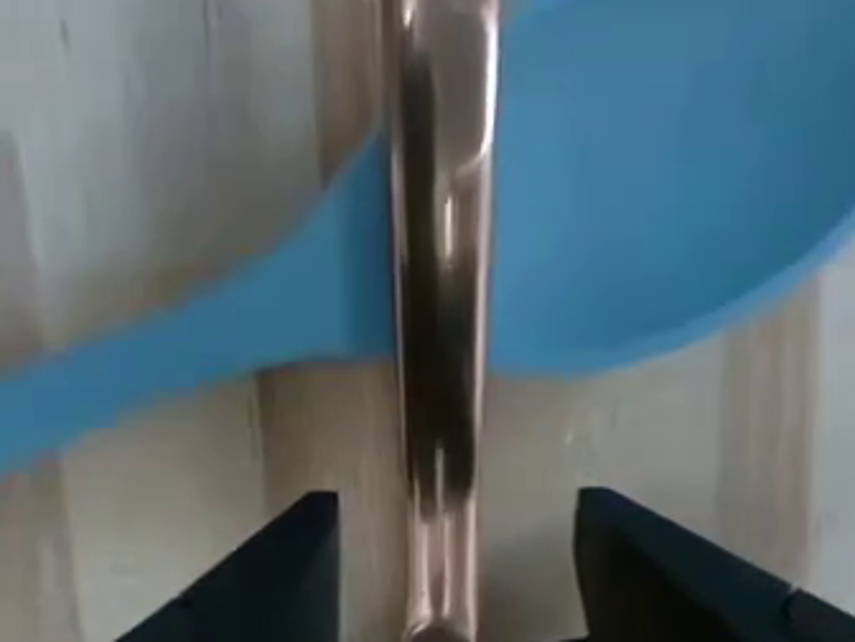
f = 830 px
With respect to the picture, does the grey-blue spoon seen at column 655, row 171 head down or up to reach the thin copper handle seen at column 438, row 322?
down
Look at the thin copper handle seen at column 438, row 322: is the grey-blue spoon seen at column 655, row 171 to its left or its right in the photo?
right
